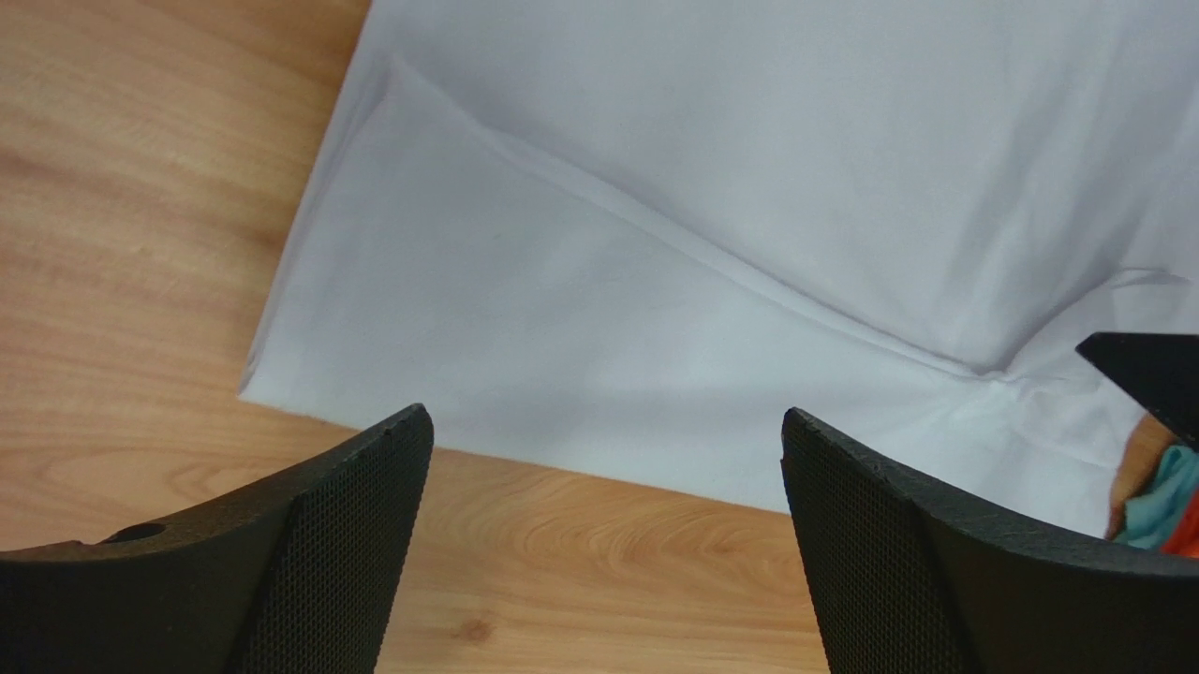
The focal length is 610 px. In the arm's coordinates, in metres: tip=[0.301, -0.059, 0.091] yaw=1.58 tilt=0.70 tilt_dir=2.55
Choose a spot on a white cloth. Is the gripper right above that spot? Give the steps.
White cloth: at (685, 216)
Going straight down, the gripper lands at: (508, 329)
Offset right in the image: about 0.071 m
Offset up in the image: about 0.038 m
Image right, in the arm's axes = (cos(yaw), sin(yaw)) = (cos(1.58), sin(1.58)) = (-0.009, 1.000)
Image up, in the arm's axes = (-sin(yaw), cos(yaw)) = (-1.000, -0.009)
Move = offset right * image right + offset up * image up = 0.071 * (-0.009, 1.000) + 0.038 * (-1.000, -0.009) = (-0.039, 0.071) m
Target = tip + move = (0.301, -0.059) + (-0.039, 0.071) = (0.262, 0.012) m
Length of the move = sqrt((-0.039)^2 + 0.071^2) = 0.081 m
Lined up (within 0.02 m)? 0.081 >= 0.02, so no
